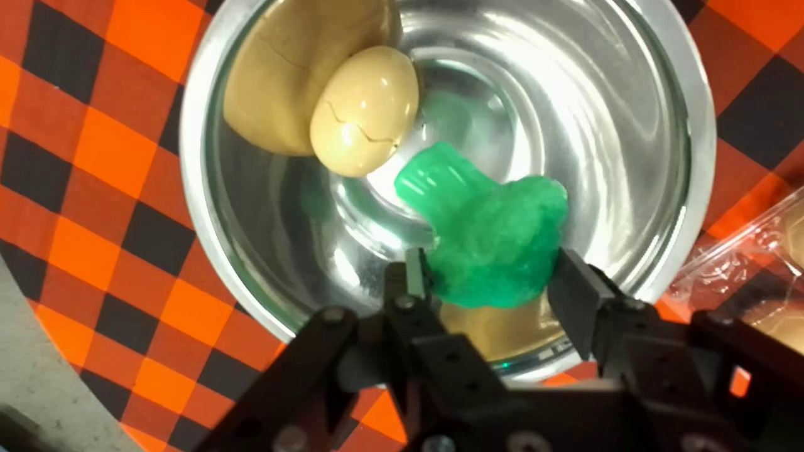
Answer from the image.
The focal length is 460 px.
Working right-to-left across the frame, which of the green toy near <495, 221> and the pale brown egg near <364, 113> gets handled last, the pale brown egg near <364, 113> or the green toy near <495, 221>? the pale brown egg
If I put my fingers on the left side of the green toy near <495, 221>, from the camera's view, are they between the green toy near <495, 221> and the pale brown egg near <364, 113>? yes
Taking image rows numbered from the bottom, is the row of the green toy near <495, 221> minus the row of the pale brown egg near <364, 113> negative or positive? negative
